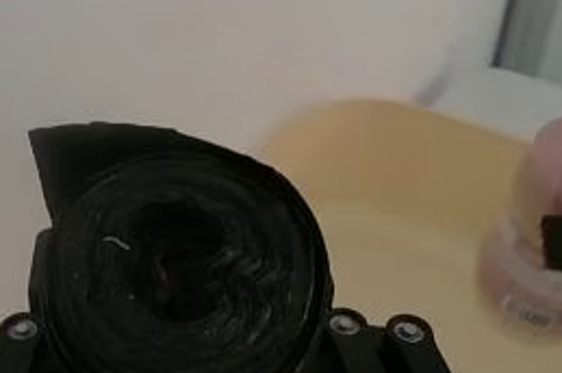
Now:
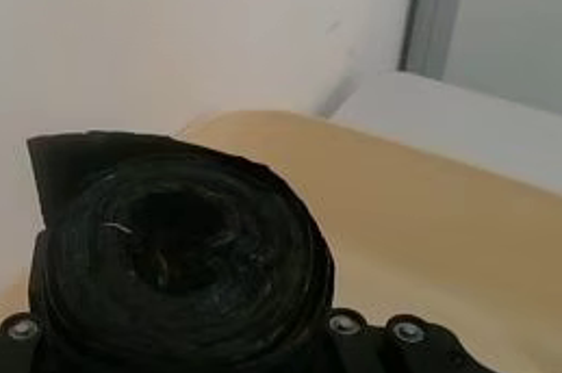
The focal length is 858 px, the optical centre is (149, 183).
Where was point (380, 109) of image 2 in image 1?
[476, 104]
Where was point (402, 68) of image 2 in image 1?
[496, 65]
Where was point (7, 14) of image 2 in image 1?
out of view
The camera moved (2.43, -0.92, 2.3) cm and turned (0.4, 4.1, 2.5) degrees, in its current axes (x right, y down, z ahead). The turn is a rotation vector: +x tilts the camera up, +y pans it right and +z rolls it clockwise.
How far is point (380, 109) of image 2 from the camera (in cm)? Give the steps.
Match in image 1: (476, 104)
Lens distortion: small
Without the rotation = (476, 104) rotated by (-0.4, -4.1, -2.5) degrees = (404, 99)
Shift in x = 404 - 380 = 24 px
Pixels from centre = 404 - 149 = 255 px
Depth = (focal length × move right - pixels from centre × move ahead) / shift = (858 × 2.43 - 255 × 2.3) / 24 = (2084.94 - 586.5) / 24 = 1498.44 / 24 = 62.4 cm
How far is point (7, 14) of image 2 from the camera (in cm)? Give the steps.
Match in image 1: out of view, so can't triangulate
Estimated depth ≈ 30.0 cm
